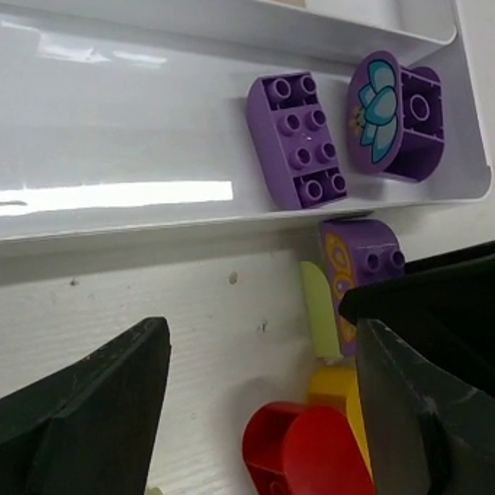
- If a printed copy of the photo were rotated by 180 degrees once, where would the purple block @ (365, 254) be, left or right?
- Left
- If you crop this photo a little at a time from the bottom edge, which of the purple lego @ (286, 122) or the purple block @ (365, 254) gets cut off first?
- The purple block
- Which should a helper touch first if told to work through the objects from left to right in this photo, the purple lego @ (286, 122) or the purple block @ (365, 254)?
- The purple lego
